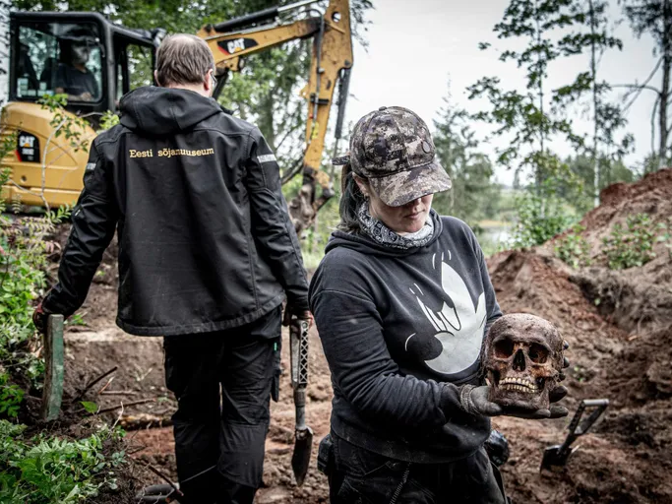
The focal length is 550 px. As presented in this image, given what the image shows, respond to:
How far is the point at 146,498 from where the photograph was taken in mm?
2557

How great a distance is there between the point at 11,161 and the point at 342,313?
646 cm

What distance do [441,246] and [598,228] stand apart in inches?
312

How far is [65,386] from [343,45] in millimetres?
5383

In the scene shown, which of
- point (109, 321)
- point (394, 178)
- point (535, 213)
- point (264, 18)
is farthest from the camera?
point (535, 213)

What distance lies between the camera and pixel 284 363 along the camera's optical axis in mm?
5989

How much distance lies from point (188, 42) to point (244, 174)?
0.65 m

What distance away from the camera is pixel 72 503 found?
181cm

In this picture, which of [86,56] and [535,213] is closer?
[86,56]

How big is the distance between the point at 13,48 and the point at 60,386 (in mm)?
5699

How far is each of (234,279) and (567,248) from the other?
22.3ft

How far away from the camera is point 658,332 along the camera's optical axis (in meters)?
5.38

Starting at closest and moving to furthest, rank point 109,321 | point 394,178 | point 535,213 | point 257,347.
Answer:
1. point 394,178
2. point 257,347
3. point 109,321
4. point 535,213

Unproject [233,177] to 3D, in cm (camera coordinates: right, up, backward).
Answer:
(-47, 35, -256)

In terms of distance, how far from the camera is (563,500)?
3183 mm

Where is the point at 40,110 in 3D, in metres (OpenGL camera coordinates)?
(-3.54, 1.70, -6.68)

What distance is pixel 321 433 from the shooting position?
14.0ft

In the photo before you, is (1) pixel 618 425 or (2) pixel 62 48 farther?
(2) pixel 62 48

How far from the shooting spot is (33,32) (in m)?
6.77

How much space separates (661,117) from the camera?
1399 cm

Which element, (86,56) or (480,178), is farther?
(480,178)

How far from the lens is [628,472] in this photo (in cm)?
341

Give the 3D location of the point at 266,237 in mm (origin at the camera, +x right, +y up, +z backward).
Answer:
(-341, 70, -2690)
